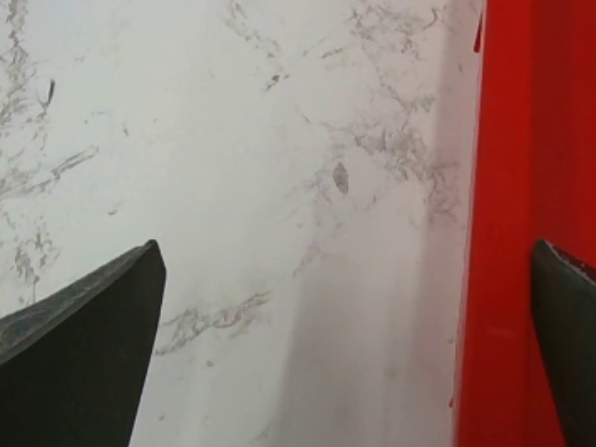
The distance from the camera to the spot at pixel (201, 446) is twenty-one centimetres.
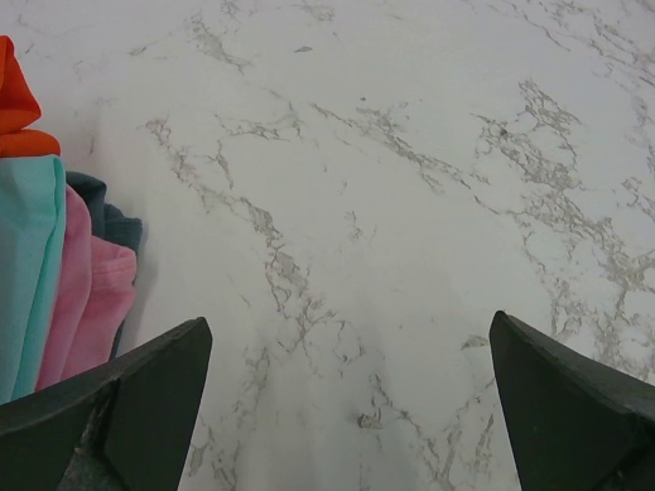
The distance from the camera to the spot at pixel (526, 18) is thirty-six centimetres.
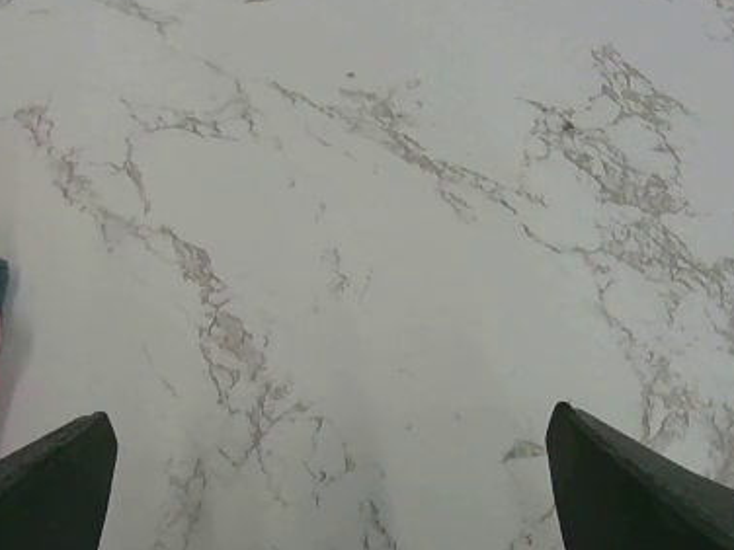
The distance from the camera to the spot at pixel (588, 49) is thirty-four centimetres.
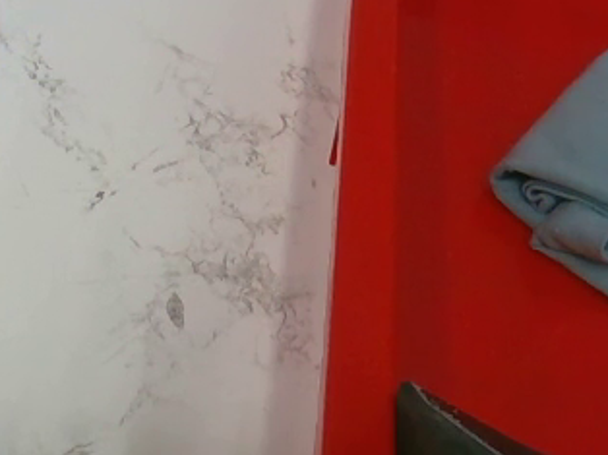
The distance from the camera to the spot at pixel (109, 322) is twenty-four centimetres.
